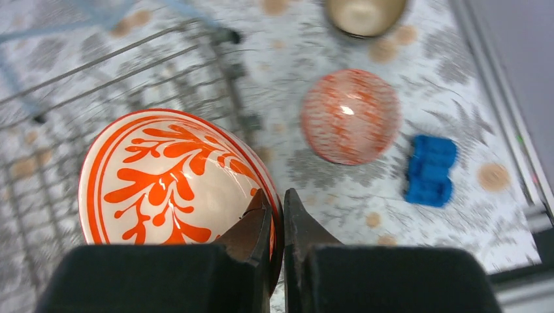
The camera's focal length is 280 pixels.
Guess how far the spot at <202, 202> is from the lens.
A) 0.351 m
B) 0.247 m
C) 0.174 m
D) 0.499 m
C) 0.174 m
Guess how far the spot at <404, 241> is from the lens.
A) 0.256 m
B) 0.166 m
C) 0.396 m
C) 0.396 m
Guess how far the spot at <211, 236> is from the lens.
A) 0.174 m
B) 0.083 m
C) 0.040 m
A) 0.174 m
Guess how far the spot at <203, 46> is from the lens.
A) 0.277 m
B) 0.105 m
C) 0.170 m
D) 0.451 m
D) 0.451 m
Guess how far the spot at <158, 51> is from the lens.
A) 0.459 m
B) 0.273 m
A) 0.459 m
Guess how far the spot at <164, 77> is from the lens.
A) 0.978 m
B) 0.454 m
B) 0.454 m
